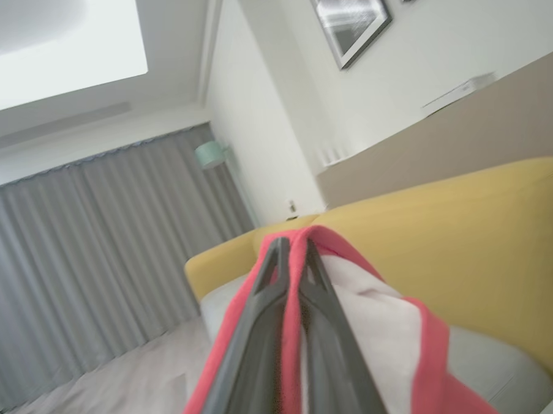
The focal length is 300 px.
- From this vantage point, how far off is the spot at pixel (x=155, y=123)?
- 3.60 m
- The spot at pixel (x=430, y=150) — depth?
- 1.06 m
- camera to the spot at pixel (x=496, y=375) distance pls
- 0.53 m
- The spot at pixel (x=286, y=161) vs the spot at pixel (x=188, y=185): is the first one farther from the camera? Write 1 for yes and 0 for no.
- 0
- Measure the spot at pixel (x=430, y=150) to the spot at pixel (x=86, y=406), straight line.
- 2.80 m
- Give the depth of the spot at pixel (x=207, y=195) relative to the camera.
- 3.72 m
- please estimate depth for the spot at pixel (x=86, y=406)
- 2.13 m
